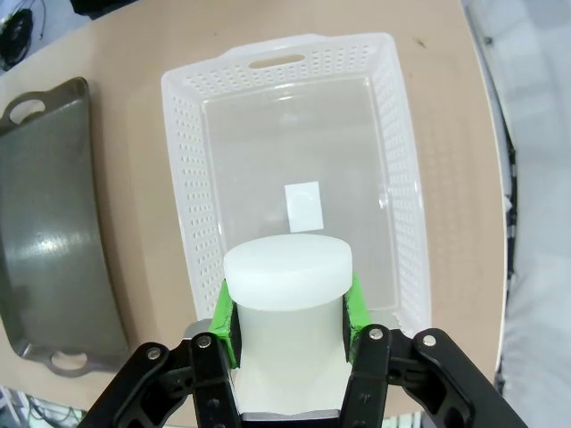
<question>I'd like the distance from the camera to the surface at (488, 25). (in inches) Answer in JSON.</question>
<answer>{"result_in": 34.1}</answer>
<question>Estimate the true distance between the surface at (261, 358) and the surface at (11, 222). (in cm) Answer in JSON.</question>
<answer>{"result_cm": 49.1}</answer>
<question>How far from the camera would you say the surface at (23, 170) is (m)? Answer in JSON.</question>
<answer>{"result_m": 0.364}</answer>
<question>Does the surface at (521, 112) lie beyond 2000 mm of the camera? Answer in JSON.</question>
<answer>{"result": false}</answer>
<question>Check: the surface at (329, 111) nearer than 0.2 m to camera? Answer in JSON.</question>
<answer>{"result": false}</answer>
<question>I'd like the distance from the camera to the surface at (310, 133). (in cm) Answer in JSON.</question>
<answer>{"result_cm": 33.1}</answer>
